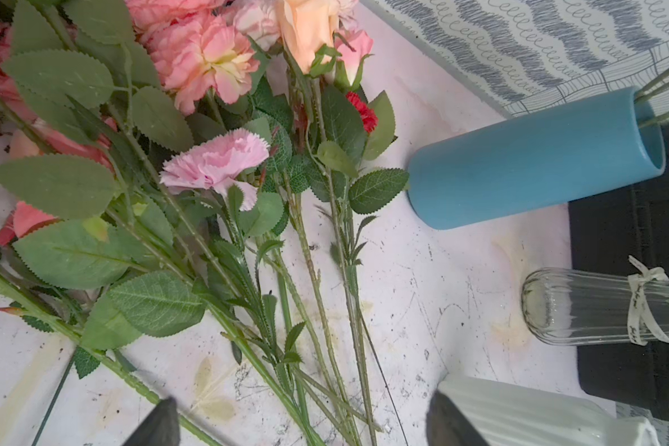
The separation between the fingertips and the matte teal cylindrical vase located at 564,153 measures 32.6 centimetres.
